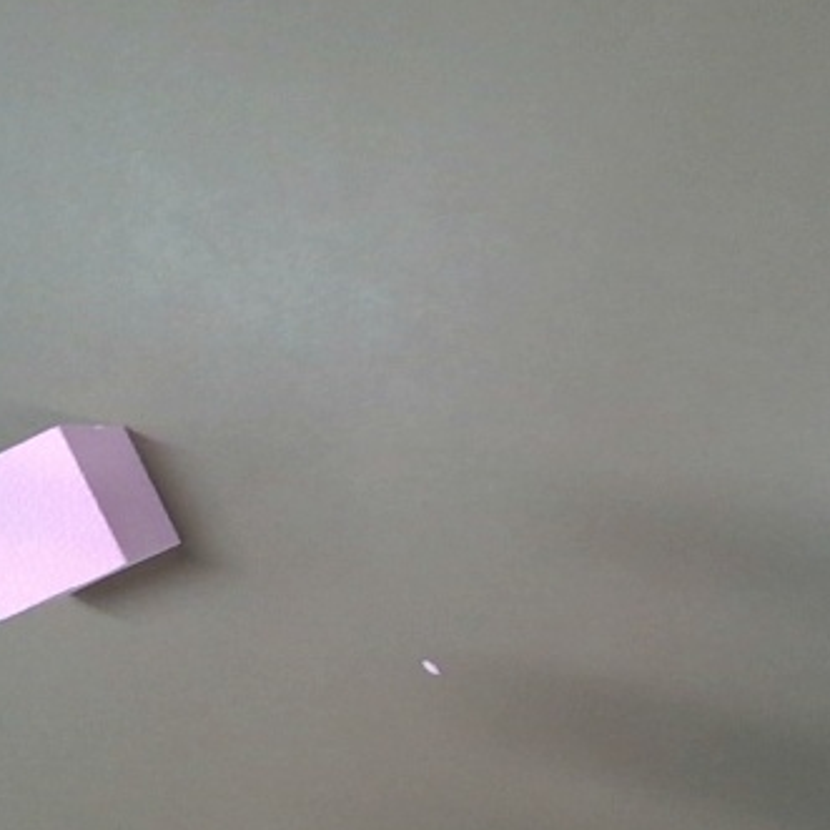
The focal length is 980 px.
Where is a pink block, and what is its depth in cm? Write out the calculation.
Location: (53, 515)
Edges: (22, 445), (87, 583)
Apparent size = √((87 - 22)² + (583 - 445)²) = 153 px
True size ≈ 5.9 cm
Depth = focal length × true size / apparent size = 980 × 5.9 / 153 = 37.8 cm
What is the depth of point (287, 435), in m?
0.432
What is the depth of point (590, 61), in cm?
40.1
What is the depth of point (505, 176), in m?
0.410
